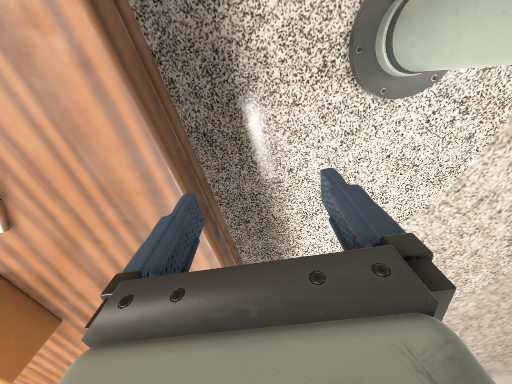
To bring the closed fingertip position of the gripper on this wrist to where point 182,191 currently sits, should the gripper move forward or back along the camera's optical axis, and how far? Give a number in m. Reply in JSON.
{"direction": "forward", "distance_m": 0.143}

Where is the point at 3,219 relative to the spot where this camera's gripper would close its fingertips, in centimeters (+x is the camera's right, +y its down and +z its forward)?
(-40.1, 4.0, 15.7)

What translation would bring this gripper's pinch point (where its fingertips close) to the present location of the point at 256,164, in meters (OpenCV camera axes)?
(0.001, -0.161, 0.969)

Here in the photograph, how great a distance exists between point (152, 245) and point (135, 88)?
22.1 centimetres

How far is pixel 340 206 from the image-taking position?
4.01 inches

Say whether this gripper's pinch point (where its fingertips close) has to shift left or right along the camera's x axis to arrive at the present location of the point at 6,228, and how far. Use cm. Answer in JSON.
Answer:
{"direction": "left", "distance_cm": 40.8}

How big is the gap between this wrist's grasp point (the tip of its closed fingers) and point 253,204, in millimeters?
1103

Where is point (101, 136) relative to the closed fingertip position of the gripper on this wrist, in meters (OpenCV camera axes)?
(-0.203, -0.076, 0.102)

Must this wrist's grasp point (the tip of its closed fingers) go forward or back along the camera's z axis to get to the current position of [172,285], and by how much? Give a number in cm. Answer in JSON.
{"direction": "back", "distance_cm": 8.8}

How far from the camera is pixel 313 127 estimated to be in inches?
40.24

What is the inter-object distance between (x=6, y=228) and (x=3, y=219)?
0.02 meters

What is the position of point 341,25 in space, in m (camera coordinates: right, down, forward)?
(0.357, -0.696, 0.822)

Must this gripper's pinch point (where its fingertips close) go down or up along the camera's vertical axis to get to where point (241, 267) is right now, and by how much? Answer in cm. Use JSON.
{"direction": "down", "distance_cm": 2.2}

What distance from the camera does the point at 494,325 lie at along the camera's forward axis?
1.93 metres

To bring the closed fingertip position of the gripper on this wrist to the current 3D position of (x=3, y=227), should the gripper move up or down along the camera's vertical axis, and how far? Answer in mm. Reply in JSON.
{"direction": "down", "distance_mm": 53}

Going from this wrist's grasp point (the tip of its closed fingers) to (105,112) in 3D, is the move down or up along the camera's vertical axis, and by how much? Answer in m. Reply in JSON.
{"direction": "up", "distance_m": 0.101}

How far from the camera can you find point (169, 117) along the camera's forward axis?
302mm

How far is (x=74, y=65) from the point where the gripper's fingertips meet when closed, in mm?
257

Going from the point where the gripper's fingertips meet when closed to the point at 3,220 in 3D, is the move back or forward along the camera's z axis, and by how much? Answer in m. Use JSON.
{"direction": "forward", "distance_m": 0.158}
